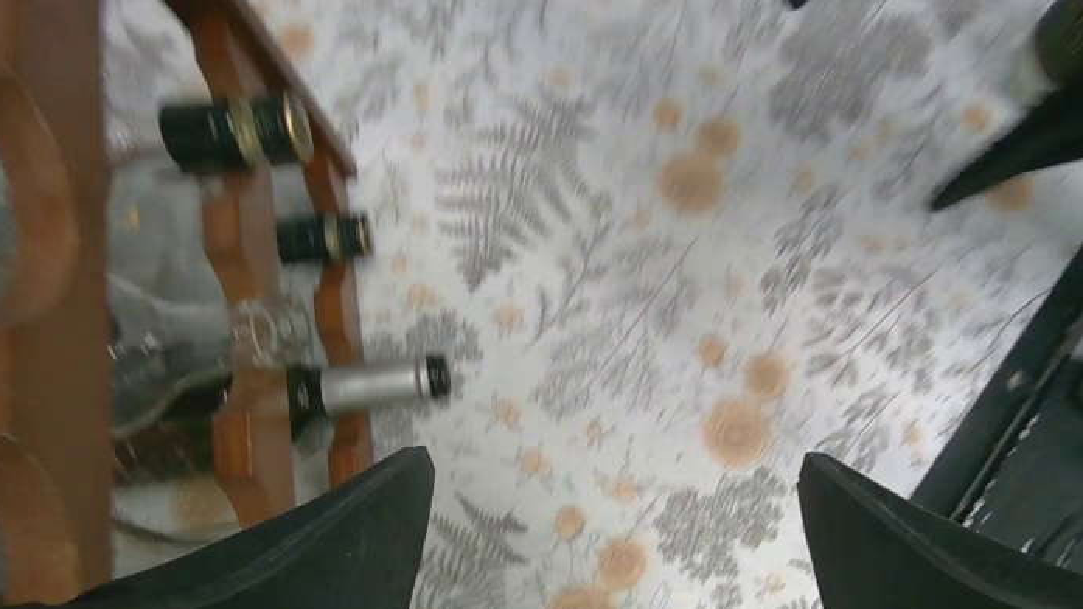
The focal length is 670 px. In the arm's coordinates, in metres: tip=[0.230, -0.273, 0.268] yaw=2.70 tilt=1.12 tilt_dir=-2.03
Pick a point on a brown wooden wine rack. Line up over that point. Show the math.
Brown wooden wine rack: at (36, 339)
Where the gripper would land: (607, 518)
Error right in the image ~ -0.145 m
Error up in the image ~ 0.030 m
Image right, in the arm's axes = (cos(yaw), sin(yaw)) = (cos(2.70), sin(2.70)) = (-0.904, 0.427)
Image up, in the arm's axes = (-sin(yaw), cos(yaw)) = (-0.427, -0.904)
Move = error right * image right + error up * image up = -0.145 * (-0.904, 0.427) + 0.030 * (-0.427, -0.904) = (0.118, -0.089) m
Target = tip + move = (0.230, -0.273) + (0.118, -0.089) = (0.348, -0.362) m
Distance to move = sqrt(0.118**2 + (-0.089)**2) = 0.148 m
Lined up before the move (within 0.02 m)? 0.148 >= 0.02, so no
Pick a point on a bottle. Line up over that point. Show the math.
Bottle: at (165, 440)
Where the gripper would land: (607, 518)
Error right in the image ~ -0.224 m
Error up in the image ~ 0.032 m
Image right, in the arm's axes = (cos(yaw), sin(yaw)) = (cos(2.70), sin(2.70)) = (-0.904, 0.427)
Image up, in the arm's axes = (-sin(yaw), cos(yaw)) = (-0.427, -0.904)
Move = error right * image right + error up * image up = -0.224 * (-0.904, 0.427) + 0.032 * (-0.427, -0.904) = (0.189, -0.125) m
Target = tip + move = (0.230, -0.273) + (0.189, -0.125) = (0.419, -0.398) m
Distance to move = sqrt(0.189**2 + (-0.125)**2) = 0.227 m
Lined up before the move (within 0.02 m)? 0.227 >= 0.02, so no
